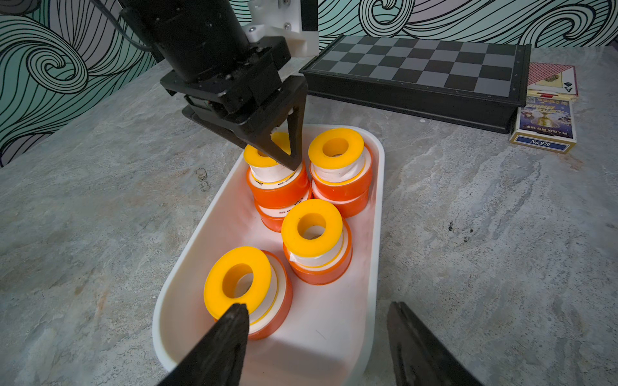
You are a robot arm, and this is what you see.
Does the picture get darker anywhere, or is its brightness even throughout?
The picture darkens toward its corners.
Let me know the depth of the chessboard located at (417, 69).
about 14.4 inches
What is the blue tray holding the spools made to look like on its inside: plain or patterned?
The tray is white, and plain inside.
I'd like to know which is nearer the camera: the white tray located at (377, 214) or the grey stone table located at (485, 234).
the white tray
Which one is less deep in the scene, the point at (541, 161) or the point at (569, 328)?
the point at (569, 328)
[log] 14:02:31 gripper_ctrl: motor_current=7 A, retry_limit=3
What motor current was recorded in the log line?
7 A
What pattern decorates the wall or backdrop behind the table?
It has swirling, wavy black lines over green and pale areas.
